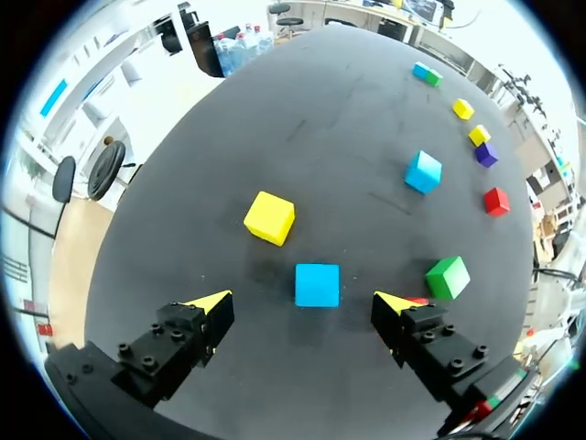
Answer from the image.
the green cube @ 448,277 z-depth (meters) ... 0.128
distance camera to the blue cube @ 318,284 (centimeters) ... 12.9
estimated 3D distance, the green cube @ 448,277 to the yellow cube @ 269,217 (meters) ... 0.161
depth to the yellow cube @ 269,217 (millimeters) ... 143
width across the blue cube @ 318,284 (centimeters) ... 3.1
